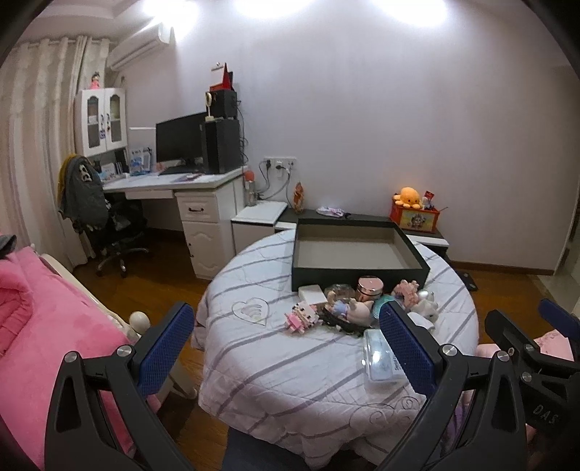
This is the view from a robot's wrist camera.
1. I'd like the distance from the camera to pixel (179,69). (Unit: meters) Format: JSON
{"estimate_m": 1.371}
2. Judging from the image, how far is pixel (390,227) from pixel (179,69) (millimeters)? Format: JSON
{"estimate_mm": 2059}
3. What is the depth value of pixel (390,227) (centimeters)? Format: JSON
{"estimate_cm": 57.8}
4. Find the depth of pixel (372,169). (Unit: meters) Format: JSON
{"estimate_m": 1.457}
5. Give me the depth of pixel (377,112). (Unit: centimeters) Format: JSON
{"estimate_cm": 126.0}
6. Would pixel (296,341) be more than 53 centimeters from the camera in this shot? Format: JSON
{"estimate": false}
